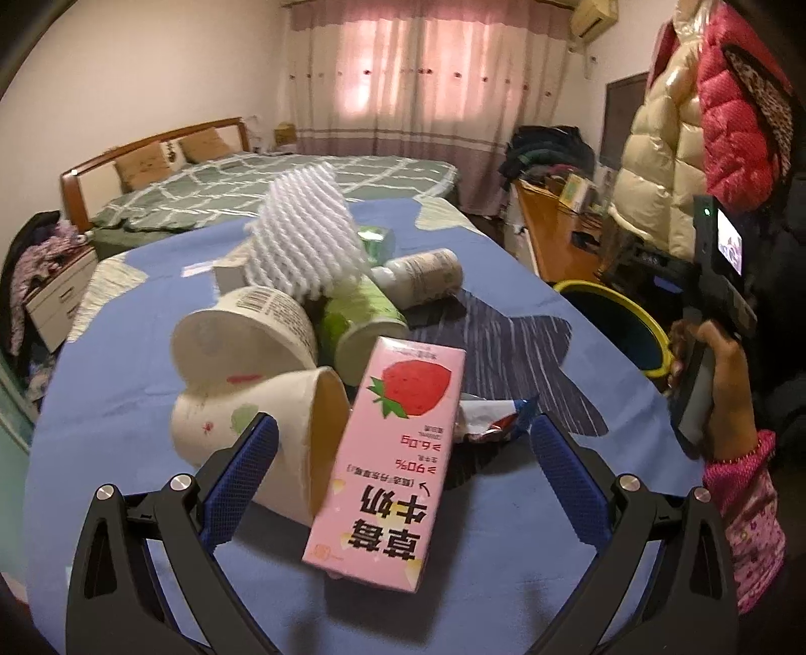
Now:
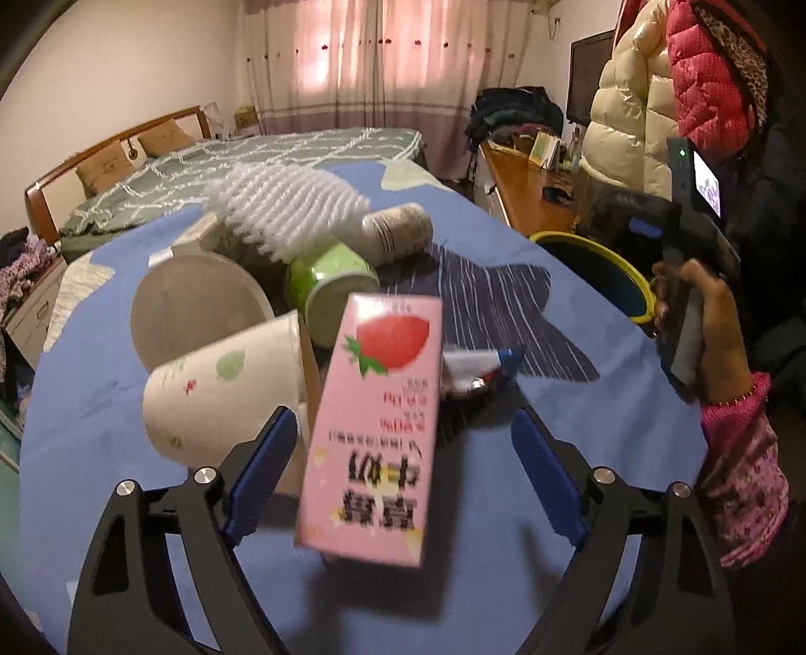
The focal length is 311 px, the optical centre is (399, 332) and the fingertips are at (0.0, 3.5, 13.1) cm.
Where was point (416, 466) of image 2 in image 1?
[424, 504]
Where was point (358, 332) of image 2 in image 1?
[383, 375]
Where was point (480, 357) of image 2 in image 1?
[496, 405]
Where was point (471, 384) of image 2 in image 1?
[486, 429]
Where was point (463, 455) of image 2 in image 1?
[471, 498]
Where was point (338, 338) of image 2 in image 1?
[364, 379]
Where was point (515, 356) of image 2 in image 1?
[529, 405]
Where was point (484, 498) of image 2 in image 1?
[487, 539]
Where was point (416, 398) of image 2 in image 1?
[431, 442]
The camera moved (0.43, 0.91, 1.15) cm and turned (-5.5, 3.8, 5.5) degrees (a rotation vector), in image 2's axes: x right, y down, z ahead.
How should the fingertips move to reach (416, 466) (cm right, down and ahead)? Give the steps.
In image 1: (424, 504)
Lens distortion: too large to triangulate
Estimated depth ~ 10.4 cm
Right of the camera ~ 0.6 cm
Down from the camera ~ 4.8 cm
Offset = (right, down, depth) - fingertips = (0.6, 4.8, 10.4) - (0.0, 3.5, 13.1) = (0.6, 1.3, -2.7) cm
Would the fingertips close on that exact spot? maybe
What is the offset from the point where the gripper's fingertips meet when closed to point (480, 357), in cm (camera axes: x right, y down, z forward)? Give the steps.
In image 1: (496, 405)
Lens distortion: too large to triangulate
Estimated depth ~ 17.4 cm
Right of the camera = (x - centre x) * depth / focal length = (480 - 399) * 17.4 / 311 = 4.5 cm
Down from the camera = (y - centre y) * depth / focal length = (357 - 332) * 17.4 / 311 = 1.4 cm
Offset = (right, down, depth) - fingertips = (4.5, 1.4, 17.4) - (0.0, 3.5, 13.1) = (4.5, -2.1, 4.3) cm
Would the fingertips close on that exact spot? no
